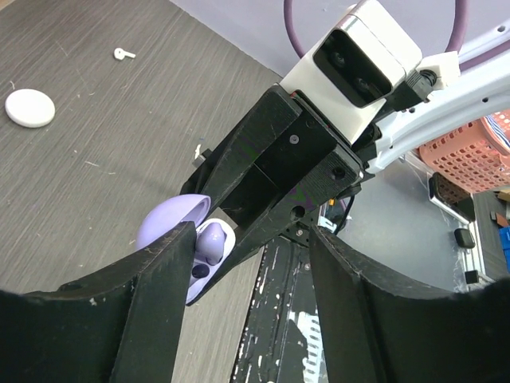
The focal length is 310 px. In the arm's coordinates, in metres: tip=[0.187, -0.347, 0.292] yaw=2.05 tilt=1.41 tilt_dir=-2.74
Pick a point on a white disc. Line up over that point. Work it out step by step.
White disc: pixel (29, 107)
Spot straight below the gripper: (235, 240)
Gap right in the image ≈ -0.178 m
Gap up in the image ≈ 0.211 m
Image right, in the arm's axes = (cos(yaw), sin(yaw)) = (cos(2.05), sin(2.05)) = (-0.461, 0.887)
Image up, in the arm's axes = (-sin(yaw), cos(yaw)) = (-0.887, -0.461)
Move = gap right × image right + gap up × image up = -0.178 × (-0.461, 0.887) + 0.211 × (-0.887, -0.461) = (-0.105, -0.255) m
Target = tip + move = (0.187, -0.347) + (-0.105, -0.255) = (0.082, -0.602) m
Length of the move = √((-0.105)² + (-0.255)²) = 0.276 m
Lined up before the move (within 0.02 m)? 0.276 ≥ 0.02, so no
